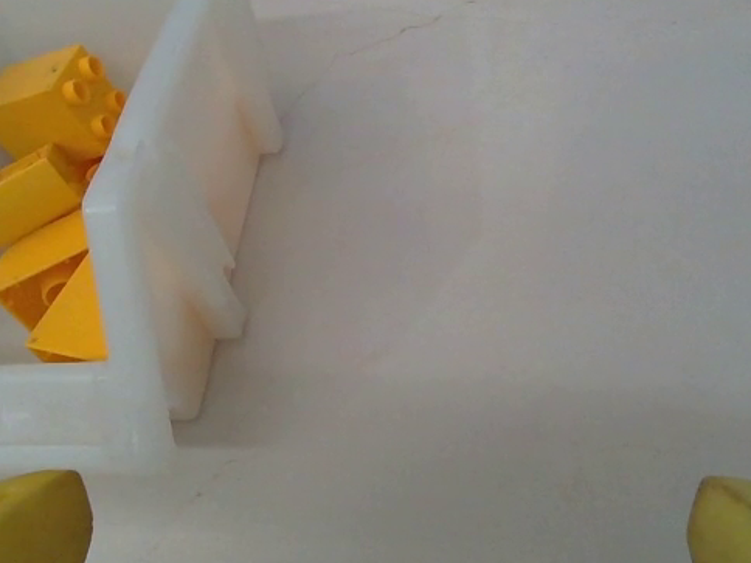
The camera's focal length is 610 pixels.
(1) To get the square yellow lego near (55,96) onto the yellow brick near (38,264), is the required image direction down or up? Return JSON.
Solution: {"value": "down"}
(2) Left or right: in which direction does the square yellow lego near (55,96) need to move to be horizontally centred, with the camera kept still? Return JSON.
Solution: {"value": "right"}
